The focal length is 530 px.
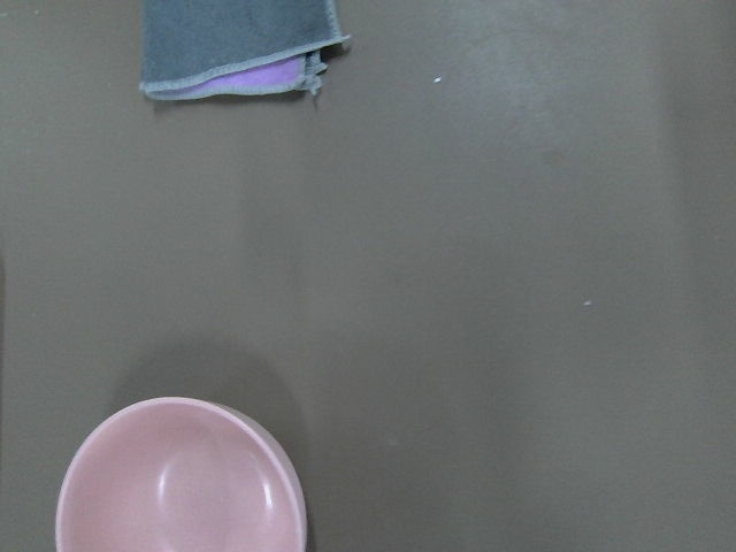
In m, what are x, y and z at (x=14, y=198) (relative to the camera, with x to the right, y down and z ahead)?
(-0.229, -0.049, 0.341)

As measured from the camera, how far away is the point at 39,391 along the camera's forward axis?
1.065ft

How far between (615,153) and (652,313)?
83 mm

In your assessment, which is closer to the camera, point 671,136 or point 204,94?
point 671,136

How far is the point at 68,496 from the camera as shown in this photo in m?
0.259

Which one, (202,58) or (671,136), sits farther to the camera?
(202,58)

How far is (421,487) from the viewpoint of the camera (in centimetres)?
27.7

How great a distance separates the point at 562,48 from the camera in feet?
0.931

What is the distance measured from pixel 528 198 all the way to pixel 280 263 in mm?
141

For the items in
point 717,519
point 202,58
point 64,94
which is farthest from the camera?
point 64,94

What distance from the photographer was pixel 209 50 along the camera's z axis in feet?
1.035

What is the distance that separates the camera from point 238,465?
0.943ft

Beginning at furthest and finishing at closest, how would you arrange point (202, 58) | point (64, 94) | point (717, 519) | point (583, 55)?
point (64, 94)
point (202, 58)
point (583, 55)
point (717, 519)

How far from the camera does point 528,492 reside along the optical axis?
10.51 inches

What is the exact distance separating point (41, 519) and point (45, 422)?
0.057 metres

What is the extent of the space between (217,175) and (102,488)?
0.180 meters

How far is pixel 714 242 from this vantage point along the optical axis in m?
0.261

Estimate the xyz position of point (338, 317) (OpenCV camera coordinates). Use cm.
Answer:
(-1.7, 2.4, 29.3)

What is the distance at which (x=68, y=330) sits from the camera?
32.5cm

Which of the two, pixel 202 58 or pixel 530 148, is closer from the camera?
pixel 530 148

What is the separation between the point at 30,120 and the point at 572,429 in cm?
37.6

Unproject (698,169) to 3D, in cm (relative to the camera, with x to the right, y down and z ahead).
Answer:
(16.5, -5.2, 26.6)

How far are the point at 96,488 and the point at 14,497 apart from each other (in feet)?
0.321
